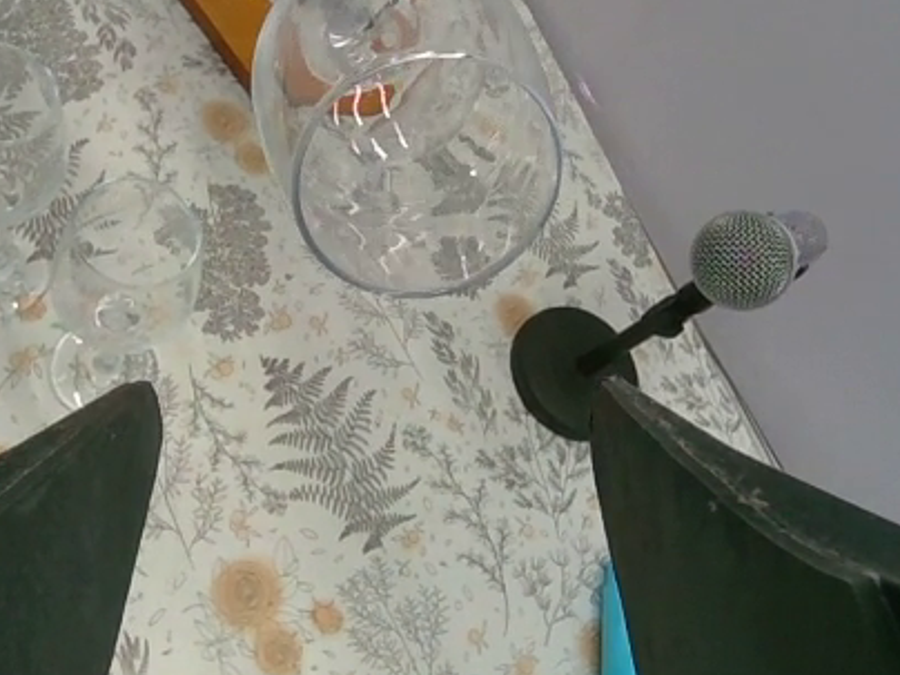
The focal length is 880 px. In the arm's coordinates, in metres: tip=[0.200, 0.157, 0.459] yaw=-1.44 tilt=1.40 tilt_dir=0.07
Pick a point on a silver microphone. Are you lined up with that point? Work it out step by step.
Silver microphone: pixel (749, 257)
Where the gripper would land if lowered vertically: (103, 668)
Error right in the image ~ 0.254 m
Error up in the image ~ 0.172 m
Image right, in the arm's axes = (cos(yaw), sin(yaw)) = (cos(-1.44), sin(-1.44)) = (0.130, -0.991)
Image up, in the arm's axes = (-sin(yaw), cos(yaw)) = (0.991, 0.130)
Move = error right * image right + error up * image up = 0.254 * (0.130, -0.991) + 0.172 * (0.991, 0.130) = (0.203, -0.229) m
New position = tip + move = (0.200, 0.157) + (0.203, -0.229) = (0.403, -0.072) m
Distance to move = sqrt(0.203**2 + (-0.229)**2) = 0.306 m
Lined up (within 0.02 m)? 0.306 >= 0.02, so no
